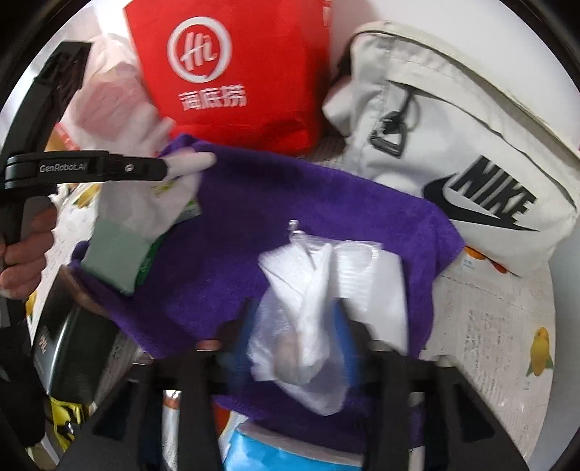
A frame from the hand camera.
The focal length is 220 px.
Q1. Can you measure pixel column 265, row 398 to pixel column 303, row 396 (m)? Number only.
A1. 0.027

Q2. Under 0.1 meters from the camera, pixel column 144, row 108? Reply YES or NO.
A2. NO

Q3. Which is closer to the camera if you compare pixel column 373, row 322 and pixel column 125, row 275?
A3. pixel column 373, row 322

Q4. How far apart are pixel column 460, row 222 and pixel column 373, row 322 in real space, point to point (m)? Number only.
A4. 0.132

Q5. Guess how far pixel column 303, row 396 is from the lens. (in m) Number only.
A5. 0.110

